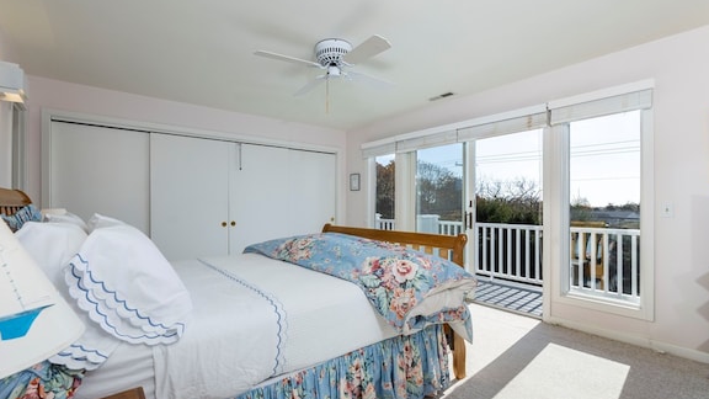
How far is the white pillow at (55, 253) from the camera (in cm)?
106.2
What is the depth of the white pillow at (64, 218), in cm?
173.7
